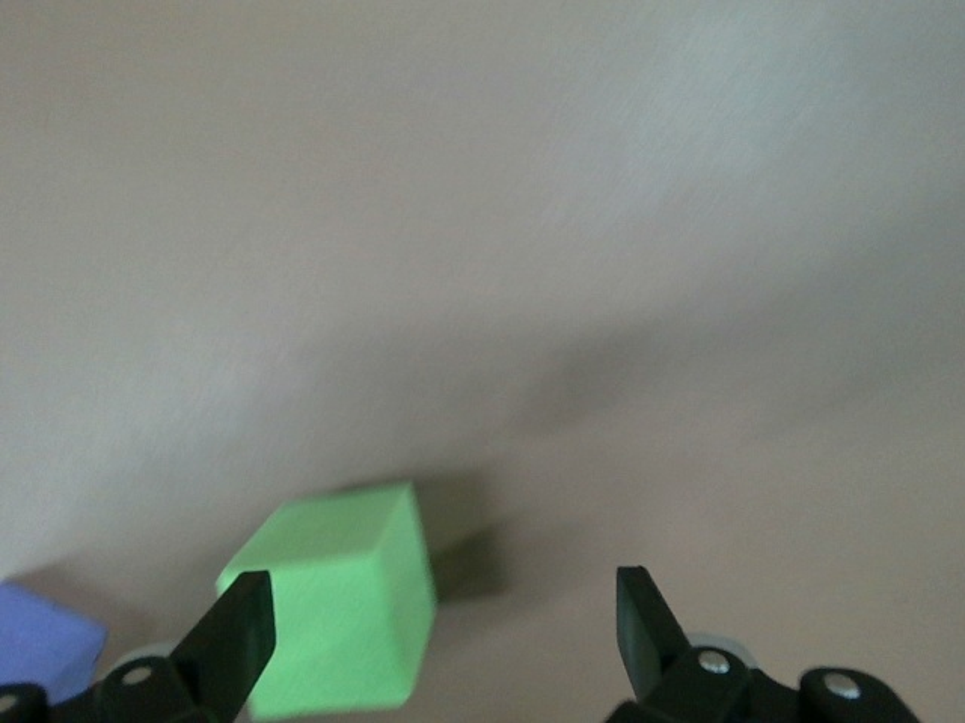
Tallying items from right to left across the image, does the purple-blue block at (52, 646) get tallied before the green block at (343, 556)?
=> no
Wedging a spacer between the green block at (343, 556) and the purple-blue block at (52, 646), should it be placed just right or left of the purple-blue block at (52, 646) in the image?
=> right
